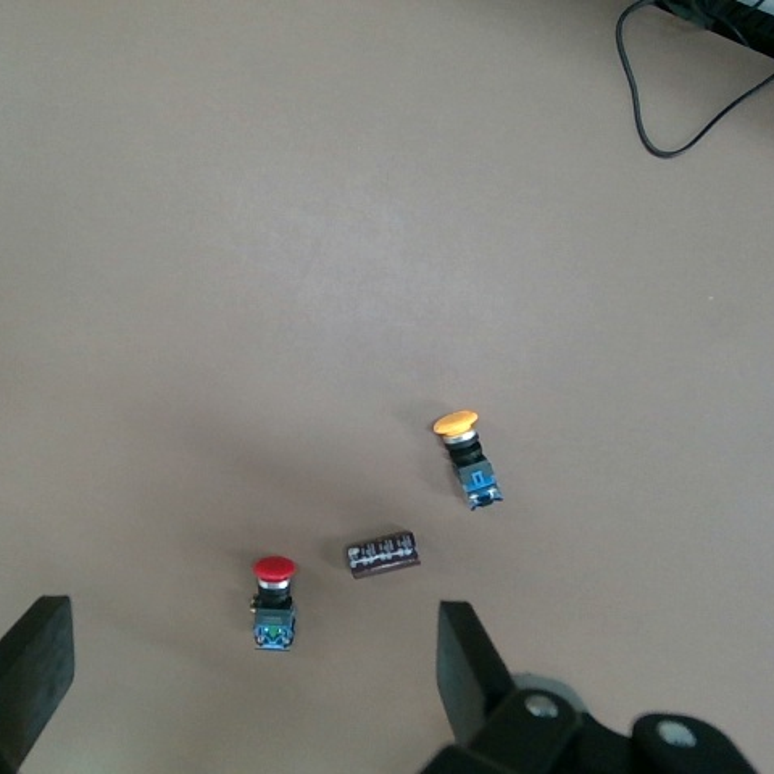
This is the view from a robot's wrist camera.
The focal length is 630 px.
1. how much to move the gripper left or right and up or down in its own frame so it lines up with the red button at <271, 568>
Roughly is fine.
1 inch left and 6 inches down
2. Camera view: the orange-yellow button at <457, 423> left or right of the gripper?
Right
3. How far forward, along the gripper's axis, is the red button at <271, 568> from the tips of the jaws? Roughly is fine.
15 inches
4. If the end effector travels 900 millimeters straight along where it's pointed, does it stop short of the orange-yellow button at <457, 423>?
Nope
